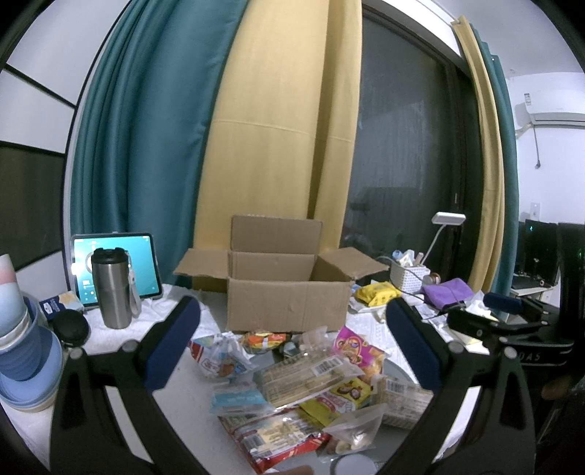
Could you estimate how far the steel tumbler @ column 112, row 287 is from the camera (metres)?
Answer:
approximately 0.316 metres
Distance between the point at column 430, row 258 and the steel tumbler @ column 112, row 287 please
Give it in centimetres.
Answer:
approximately 132.1 centimetres
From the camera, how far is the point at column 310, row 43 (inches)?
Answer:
approximately 20.4 inches
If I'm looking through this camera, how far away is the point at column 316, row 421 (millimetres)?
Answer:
approximately 211 millimetres
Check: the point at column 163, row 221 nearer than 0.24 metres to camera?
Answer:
nope
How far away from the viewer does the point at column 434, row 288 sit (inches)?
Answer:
approximately 23.9 inches
